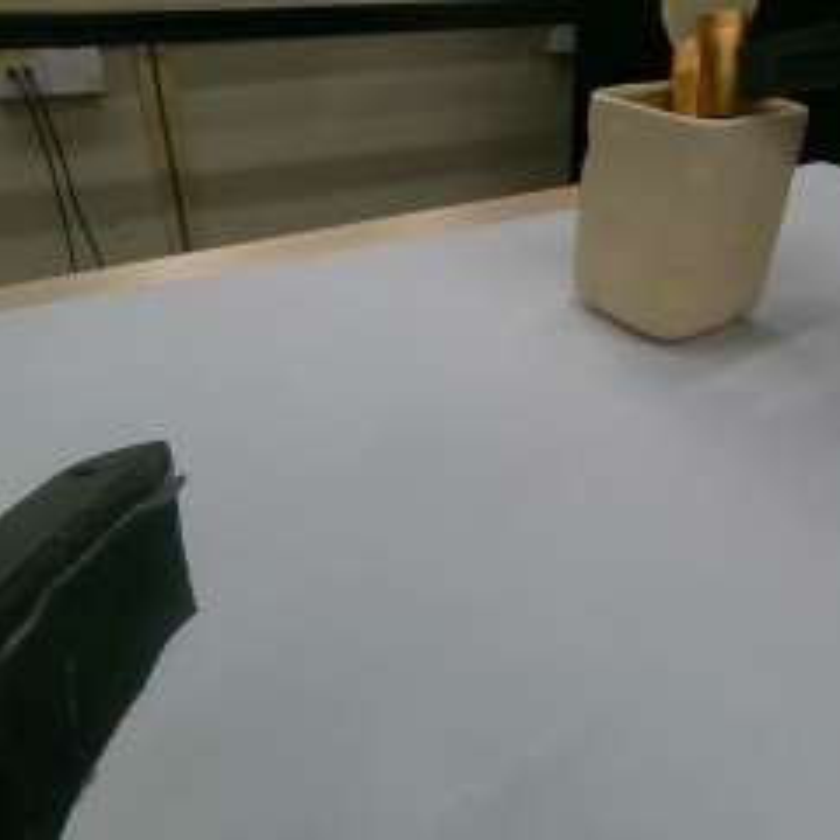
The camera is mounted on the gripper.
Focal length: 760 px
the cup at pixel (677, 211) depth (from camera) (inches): 13
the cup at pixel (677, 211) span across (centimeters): 10
